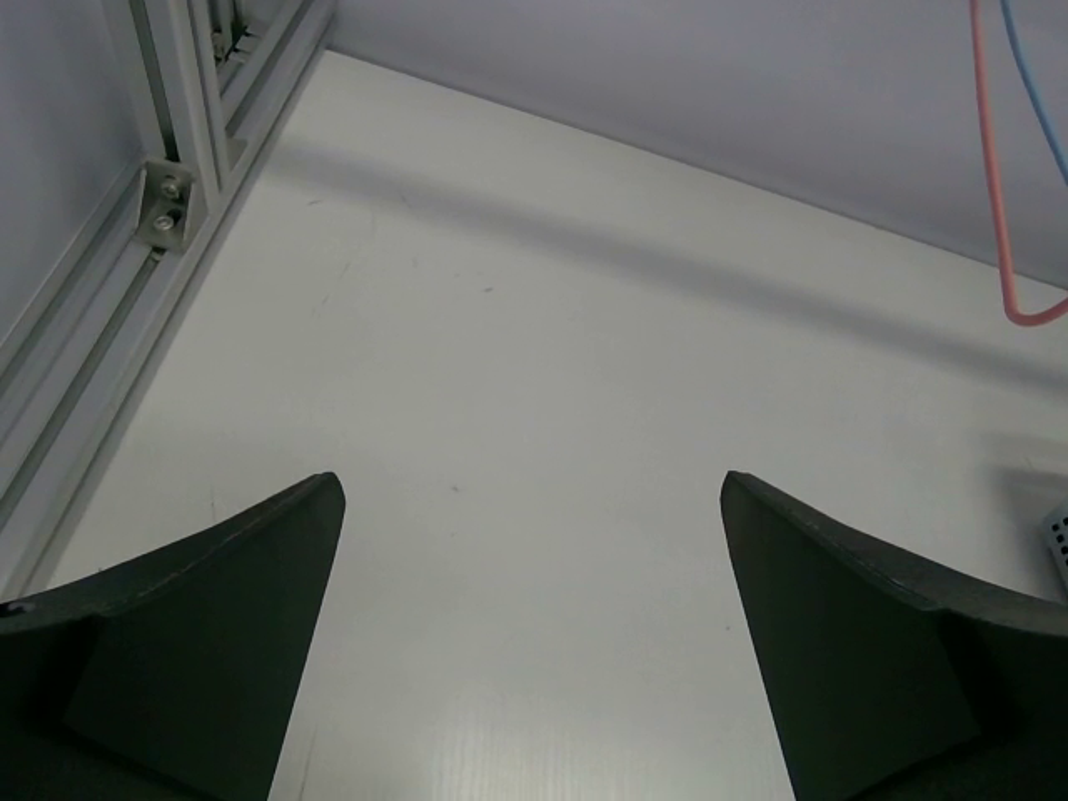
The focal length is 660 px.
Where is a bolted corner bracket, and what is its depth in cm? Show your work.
Position in the image: (161, 201)
Endpoints: (168, 249), (174, 162)
Apparent span = sqrt((174 - 168)**2 + (249 - 162)**2) = 87 px
Real span ~ 5.6 cm
Distance from the camera = focal length * real span / apparent span = 660 * 5.6 / 87 = 42.5 cm
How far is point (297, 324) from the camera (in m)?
0.481
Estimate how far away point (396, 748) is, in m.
0.363
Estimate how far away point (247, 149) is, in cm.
50.5
